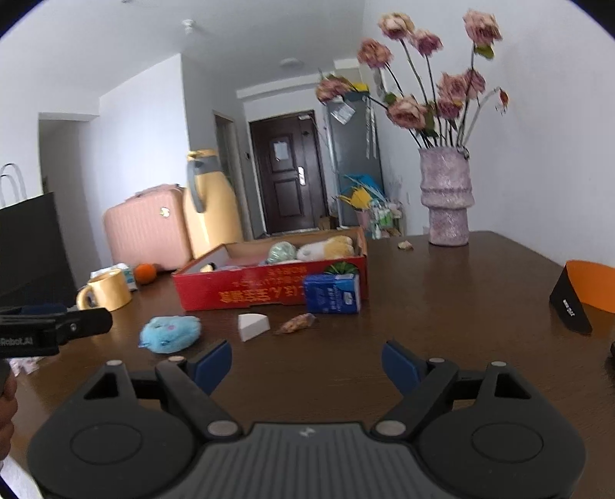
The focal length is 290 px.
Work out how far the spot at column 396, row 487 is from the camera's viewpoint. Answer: 0.04 m
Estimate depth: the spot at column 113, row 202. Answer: 2.89 m
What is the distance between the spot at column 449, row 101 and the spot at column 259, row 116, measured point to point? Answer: 4.83 m
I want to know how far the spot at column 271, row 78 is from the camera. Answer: 3.72 m
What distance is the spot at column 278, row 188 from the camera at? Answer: 4.85 m
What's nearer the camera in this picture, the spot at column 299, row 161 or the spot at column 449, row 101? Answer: The spot at column 449, row 101
